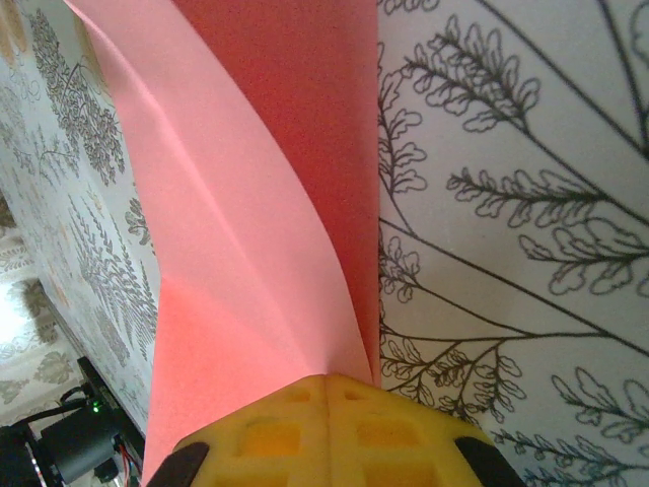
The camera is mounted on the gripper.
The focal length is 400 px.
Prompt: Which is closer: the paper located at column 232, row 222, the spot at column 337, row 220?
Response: The spot at column 337, row 220.

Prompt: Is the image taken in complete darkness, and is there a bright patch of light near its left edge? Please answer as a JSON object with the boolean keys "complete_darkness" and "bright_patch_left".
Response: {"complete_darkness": false, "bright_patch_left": true}

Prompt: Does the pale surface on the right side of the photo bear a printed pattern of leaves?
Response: Yes, the pale surface on the right bears a printed pattern of leaves.

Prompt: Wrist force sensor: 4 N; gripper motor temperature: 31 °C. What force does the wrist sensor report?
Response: 4 N

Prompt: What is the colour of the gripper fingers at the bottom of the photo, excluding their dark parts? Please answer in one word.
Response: Yellow

